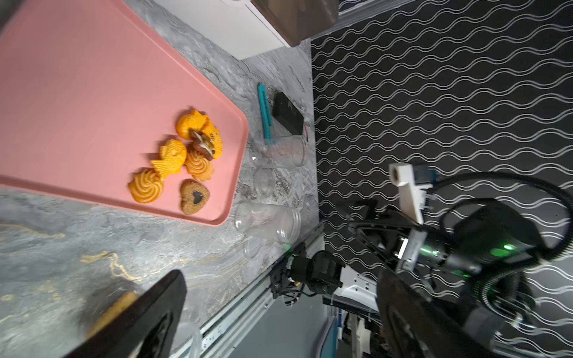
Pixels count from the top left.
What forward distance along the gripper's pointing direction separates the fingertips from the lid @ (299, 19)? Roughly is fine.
30cm
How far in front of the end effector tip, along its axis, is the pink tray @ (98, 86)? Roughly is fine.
18cm
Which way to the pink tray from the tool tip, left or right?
Left
